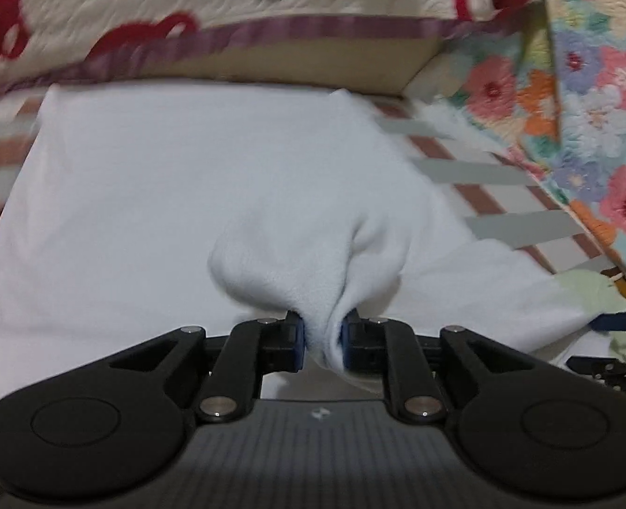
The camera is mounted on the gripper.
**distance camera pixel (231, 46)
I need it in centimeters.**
49.5

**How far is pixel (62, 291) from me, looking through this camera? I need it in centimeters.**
19.9

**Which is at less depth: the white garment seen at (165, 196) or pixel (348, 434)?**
pixel (348, 434)

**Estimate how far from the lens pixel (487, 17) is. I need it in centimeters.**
52.3

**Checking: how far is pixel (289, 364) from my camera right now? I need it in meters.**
0.099

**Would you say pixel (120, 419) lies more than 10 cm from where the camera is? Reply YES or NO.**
NO

